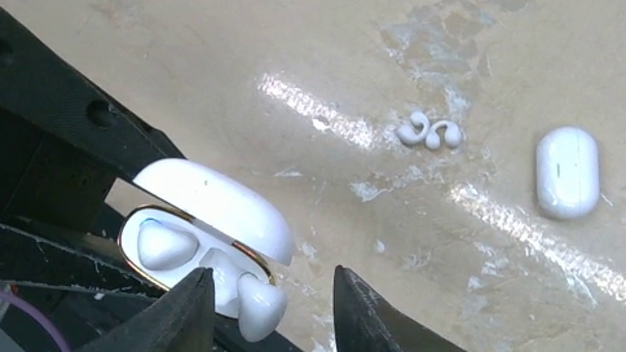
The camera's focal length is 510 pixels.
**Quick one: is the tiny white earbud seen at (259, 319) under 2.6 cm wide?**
Yes.

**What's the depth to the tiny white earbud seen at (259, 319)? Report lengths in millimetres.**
Roughly 142 mm.

